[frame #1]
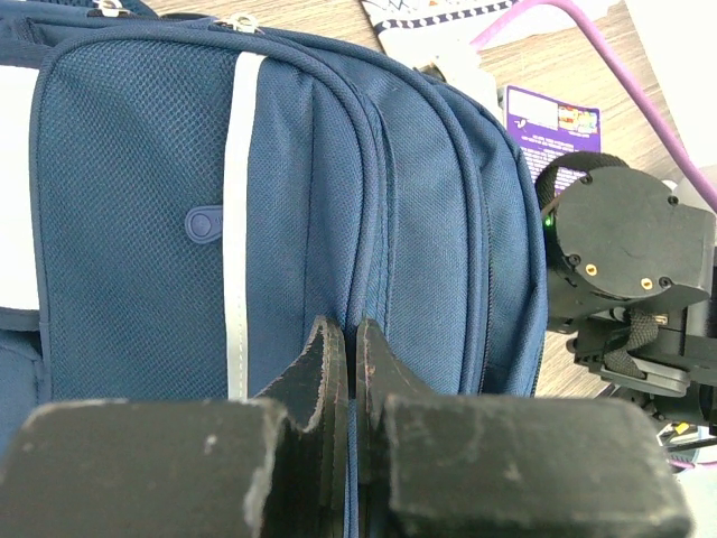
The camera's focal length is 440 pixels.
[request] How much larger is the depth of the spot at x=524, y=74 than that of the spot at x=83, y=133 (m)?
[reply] 0.371m
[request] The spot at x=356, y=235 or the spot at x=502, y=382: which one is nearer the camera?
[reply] the spot at x=356, y=235
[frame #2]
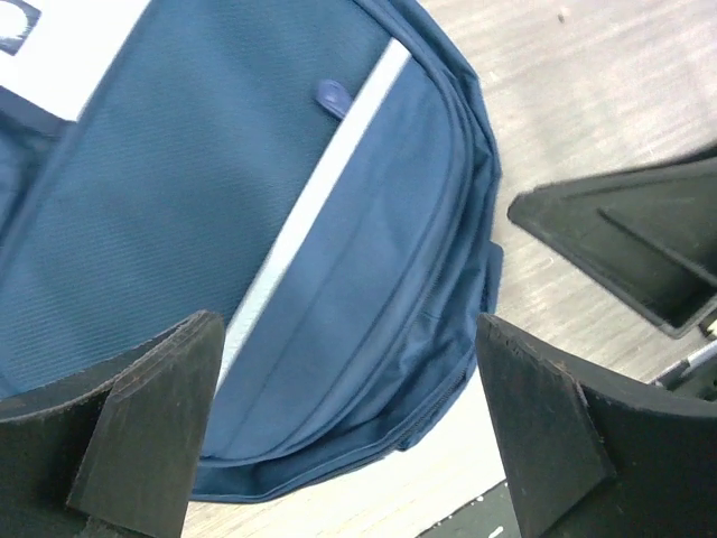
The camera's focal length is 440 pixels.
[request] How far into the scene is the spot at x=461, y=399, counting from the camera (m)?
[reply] 0.331m
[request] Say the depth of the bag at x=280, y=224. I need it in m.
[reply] 0.223m
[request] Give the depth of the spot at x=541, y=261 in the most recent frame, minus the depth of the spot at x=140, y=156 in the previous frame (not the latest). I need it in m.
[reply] 0.207m
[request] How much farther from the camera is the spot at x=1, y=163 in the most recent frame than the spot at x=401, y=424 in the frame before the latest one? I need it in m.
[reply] 0.148m
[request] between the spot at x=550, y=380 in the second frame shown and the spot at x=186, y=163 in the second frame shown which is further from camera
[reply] the spot at x=186, y=163 in the second frame shown
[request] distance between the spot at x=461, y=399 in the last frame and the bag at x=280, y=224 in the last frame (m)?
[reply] 0.199m
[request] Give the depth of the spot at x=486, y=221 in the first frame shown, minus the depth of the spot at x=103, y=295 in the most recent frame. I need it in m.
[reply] -0.033m
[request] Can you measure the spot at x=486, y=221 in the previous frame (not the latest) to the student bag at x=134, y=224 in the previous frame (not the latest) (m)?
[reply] 0.126m
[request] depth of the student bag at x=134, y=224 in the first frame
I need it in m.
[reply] 0.152m
